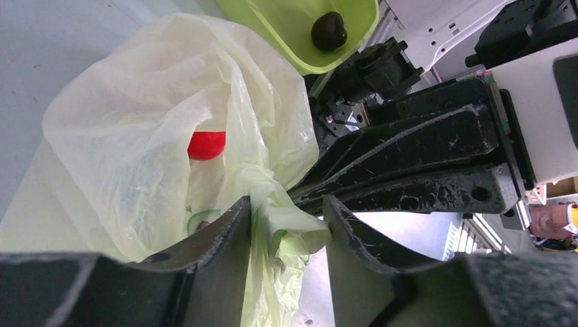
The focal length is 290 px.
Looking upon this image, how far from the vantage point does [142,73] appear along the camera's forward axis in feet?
0.679

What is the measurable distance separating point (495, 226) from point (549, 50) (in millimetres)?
867

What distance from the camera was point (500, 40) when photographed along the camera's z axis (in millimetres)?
212

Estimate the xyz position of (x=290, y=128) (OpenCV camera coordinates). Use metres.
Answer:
(-0.001, -0.024, 0.196)

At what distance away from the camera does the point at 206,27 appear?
0.192 m

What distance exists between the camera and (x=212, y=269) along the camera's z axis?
7.0 centimetres

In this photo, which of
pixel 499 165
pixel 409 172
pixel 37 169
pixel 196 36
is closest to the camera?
pixel 499 165

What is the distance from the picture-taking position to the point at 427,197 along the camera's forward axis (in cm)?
14.8

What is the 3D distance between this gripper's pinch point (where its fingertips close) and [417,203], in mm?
67

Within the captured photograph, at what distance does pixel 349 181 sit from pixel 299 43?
1.375ft

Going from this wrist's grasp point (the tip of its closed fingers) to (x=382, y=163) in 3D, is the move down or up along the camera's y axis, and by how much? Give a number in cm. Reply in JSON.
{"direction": "up", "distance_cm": 1.9}

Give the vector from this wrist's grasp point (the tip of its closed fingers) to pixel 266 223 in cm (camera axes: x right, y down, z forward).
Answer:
(-1.0, 0.8, -1.6)

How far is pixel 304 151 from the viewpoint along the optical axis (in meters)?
0.193

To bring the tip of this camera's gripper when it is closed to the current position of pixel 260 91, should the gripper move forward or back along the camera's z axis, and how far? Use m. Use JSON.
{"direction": "forward", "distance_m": 0.041}

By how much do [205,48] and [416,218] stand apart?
568 millimetres

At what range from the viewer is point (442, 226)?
0.669 meters

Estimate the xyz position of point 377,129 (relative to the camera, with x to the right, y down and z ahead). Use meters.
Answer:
(0.053, -0.021, 0.179)

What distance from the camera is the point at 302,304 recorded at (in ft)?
1.424

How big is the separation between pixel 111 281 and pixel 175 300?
0.066ft

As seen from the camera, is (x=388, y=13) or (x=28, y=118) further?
(x=388, y=13)

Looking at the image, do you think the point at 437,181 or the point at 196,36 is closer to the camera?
the point at 437,181

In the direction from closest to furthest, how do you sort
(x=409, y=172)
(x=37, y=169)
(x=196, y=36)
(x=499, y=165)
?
(x=499, y=165) < (x=409, y=172) < (x=196, y=36) < (x=37, y=169)

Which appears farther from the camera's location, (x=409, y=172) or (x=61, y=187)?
(x=61, y=187)

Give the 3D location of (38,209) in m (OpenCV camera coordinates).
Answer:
(-0.253, 0.046, 0.291)

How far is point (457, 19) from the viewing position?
39.4 cm

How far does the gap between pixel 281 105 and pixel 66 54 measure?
290 mm
